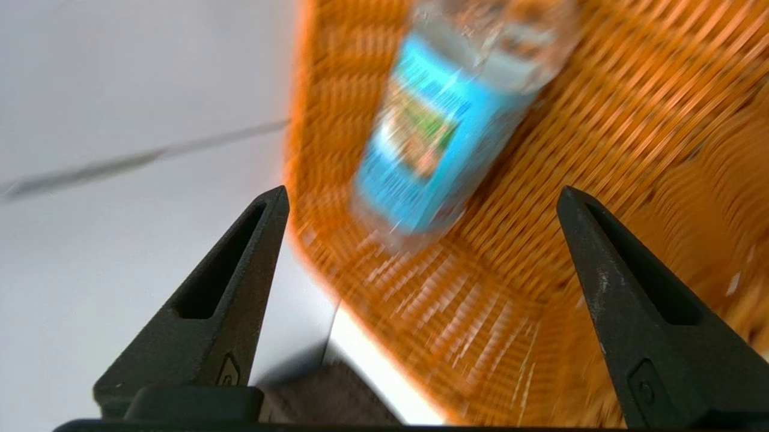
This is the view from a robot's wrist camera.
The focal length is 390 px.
Query: Could you tell me the width of the blue label? (Unit: cm)
Result: 5.7 cm
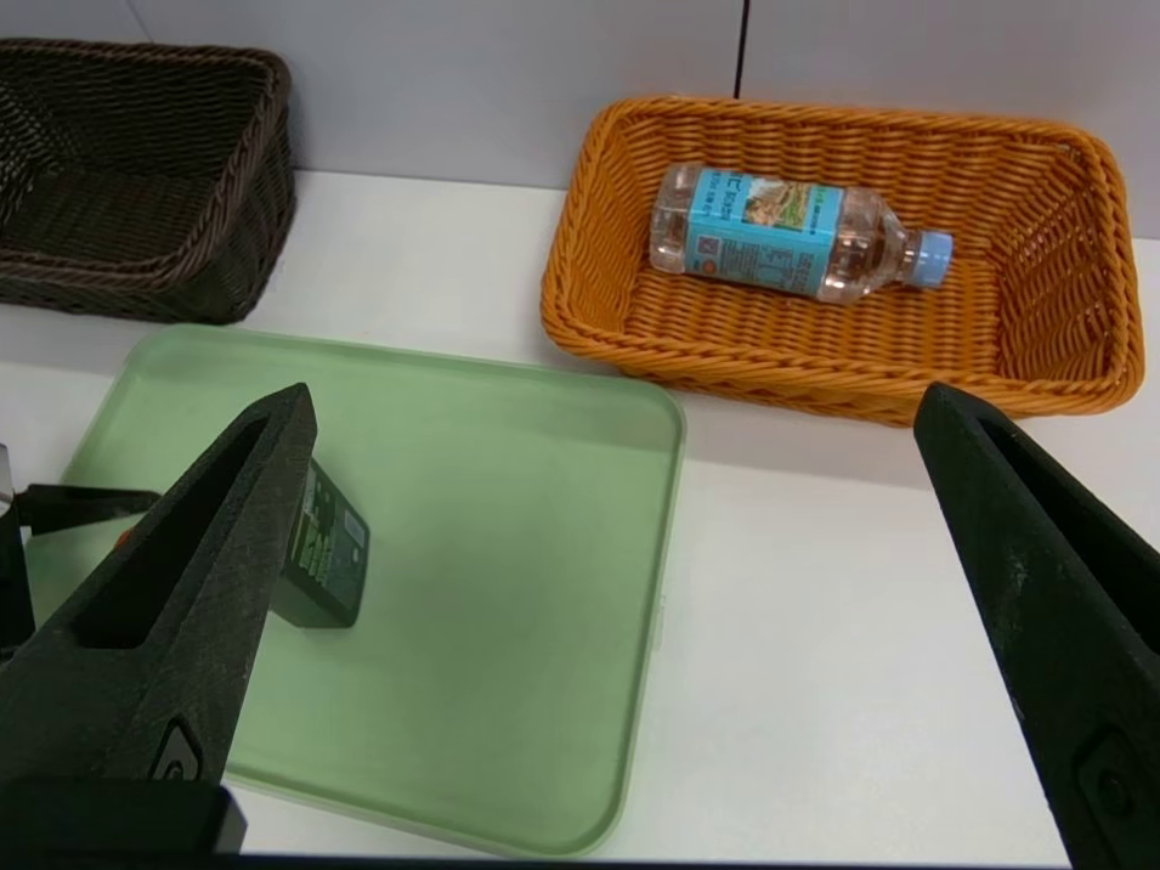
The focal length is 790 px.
Query: Could you tell me the width of the orange basket? (Unit: cm)
Result: 18.7 cm
